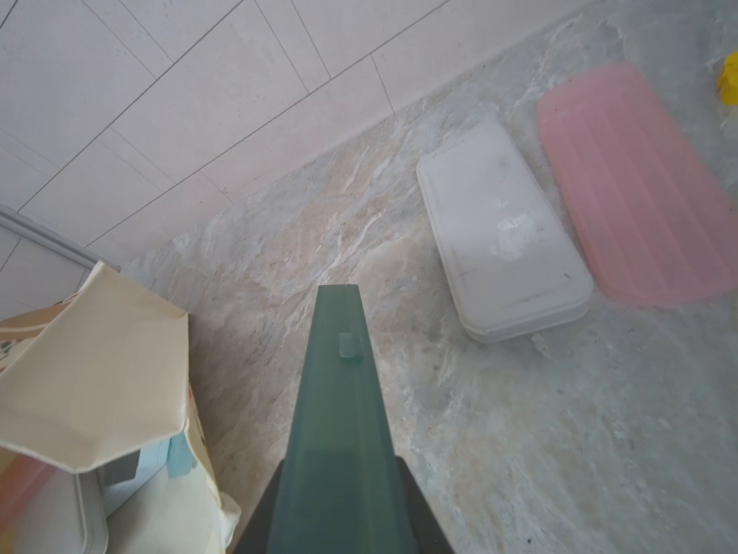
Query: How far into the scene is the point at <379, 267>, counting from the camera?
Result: The camera is separated from the point at <379, 267> by 34.5 cm.
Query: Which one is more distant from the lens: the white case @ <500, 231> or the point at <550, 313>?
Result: Of the two, the white case @ <500, 231> and the point at <550, 313>, the farther is the white case @ <500, 231>.
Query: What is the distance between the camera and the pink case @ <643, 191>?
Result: The depth of the pink case @ <643, 191> is 26.4 cm.
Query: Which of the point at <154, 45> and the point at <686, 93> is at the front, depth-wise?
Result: Of the point at <154, 45> and the point at <686, 93>, the lower depth value goes to the point at <686, 93>.
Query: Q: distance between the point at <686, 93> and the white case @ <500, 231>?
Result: Straight-line distance, the point at <686, 93> to the white case @ <500, 231>: 17.9 cm.
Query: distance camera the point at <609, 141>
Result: Along the camera's viewing axis, the point at <609, 141> is 29.6 cm out.
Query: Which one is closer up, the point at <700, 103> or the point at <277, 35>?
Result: Of the point at <700, 103> and the point at <277, 35>, the lower depth value goes to the point at <700, 103>.
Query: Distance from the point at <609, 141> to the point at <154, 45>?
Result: The 3D distance between the point at <154, 45> and the point at <609, 141> comes to 51.4 cm.
